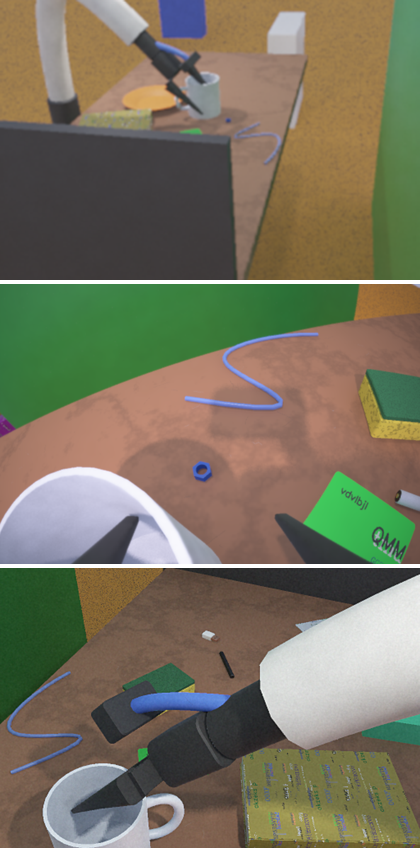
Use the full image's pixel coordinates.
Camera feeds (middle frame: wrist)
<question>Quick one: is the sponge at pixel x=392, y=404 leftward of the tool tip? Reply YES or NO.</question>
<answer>NO</answer>
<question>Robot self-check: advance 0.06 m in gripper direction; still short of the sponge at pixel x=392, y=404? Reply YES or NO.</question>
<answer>NO</answer>
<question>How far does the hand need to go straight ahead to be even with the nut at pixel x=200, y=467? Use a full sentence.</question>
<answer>Projected onto the approach axis, the distance from the fingertips to the nut at pixel x=200, y=467 comes to 2.5 in.</answer>
